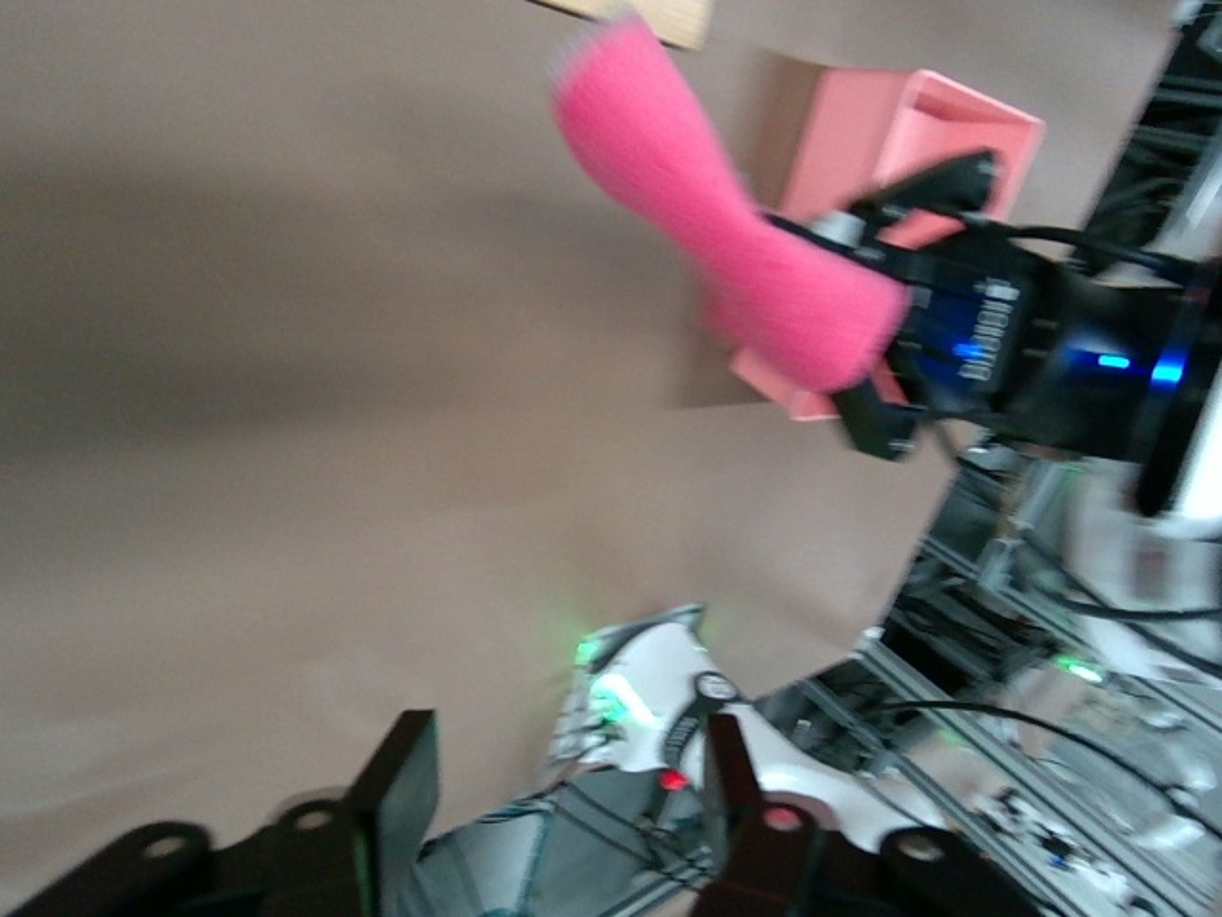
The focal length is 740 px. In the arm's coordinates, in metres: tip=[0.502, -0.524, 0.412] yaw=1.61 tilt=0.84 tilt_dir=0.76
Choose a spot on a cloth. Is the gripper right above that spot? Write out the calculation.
Cloth: pixel (715, 232)
Where the gripper would land: (183, 242)
Offset right in the image ≈ 0.114 m
Offset up in the image ≈ 0.064 m
Image right, in the arm's axes = (cos(yaw), sin(yaw)) = (cos(1.61), sin(1.61)) = (-0.039, 0.999)
Image up, in the arm's axes = (-sin(yaw), cos(yaw)) = (-0.999, -0.039)
Move = offset right × image right + offset up × image up = 0.114 × (-0.039, 0.999) + 0.064 × (-0.999, -0.039) = (-0.068, 0.111) m
Target = tip + move = (0.502, -0.524) + (-0.068, 0.111) = (0.434, -0.413) m
Distance to move = √((-0.068)² + 0.111²) = 0.130 m
Lined up (within 0.02 m)? 0.130 ≥ 0.02, so no
